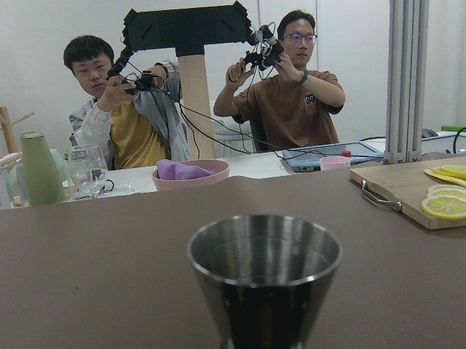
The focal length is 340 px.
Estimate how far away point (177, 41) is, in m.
1.159
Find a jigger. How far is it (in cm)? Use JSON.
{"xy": [264, 268], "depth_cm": 19.5}
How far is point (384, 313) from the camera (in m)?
0.288
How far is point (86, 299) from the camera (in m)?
0.346
